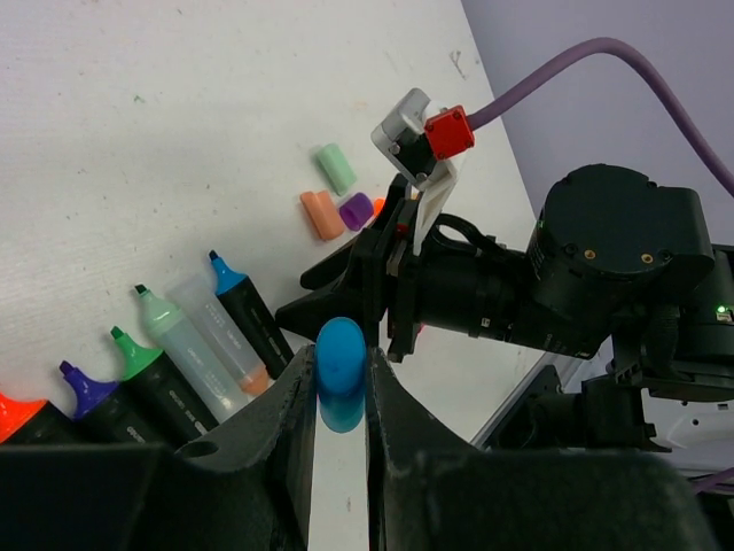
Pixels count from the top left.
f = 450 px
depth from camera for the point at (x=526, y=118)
about 748 millimeters
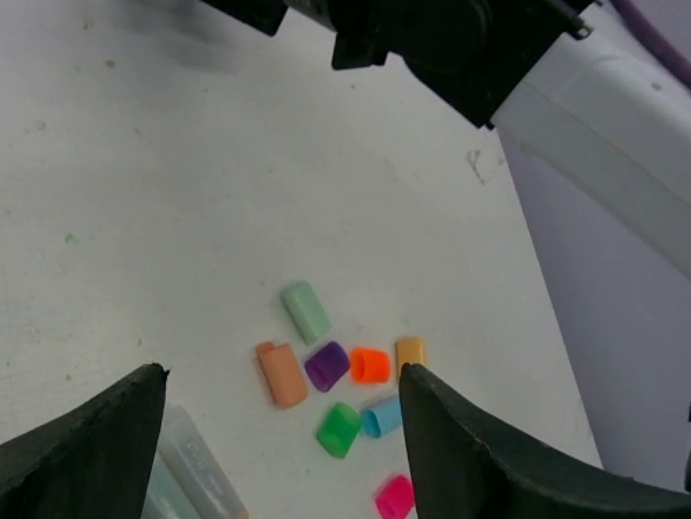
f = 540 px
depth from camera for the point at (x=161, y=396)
about 139 millimeters
